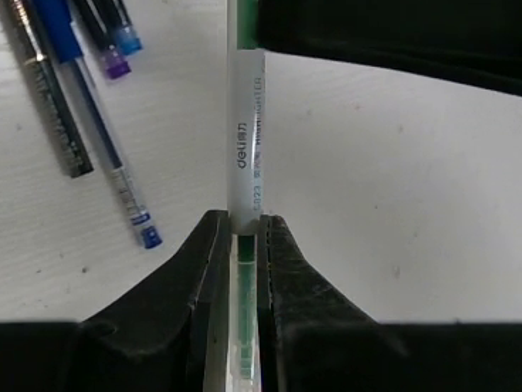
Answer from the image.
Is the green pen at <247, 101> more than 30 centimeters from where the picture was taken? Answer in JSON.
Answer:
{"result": false}
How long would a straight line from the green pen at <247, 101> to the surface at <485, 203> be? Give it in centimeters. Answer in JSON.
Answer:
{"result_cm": 28.0}
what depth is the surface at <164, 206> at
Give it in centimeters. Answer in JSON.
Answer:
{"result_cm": 24.6}
